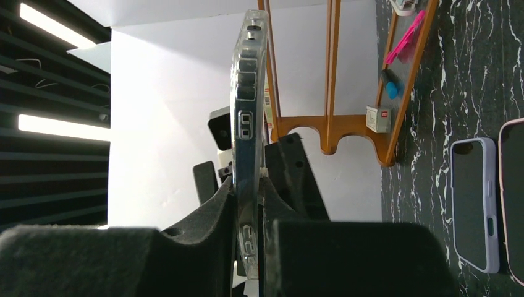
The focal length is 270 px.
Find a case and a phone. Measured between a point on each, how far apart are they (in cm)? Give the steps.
Case: pixel (488, 143), depth ≈ 29.1 cm
Phone: pixel (474, 151), depth ≈ 30.9 cm
Difference across the image ≈ 0.9 cm
Depth difference = 30.9 − 29.1 = 1.8 cm
Total distance = √(difference across the image² + depth difference²) = √(0.9² + 1.8²) = 2.0 cm
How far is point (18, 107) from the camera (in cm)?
201.3
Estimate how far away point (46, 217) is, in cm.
220.3
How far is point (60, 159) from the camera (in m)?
2.271
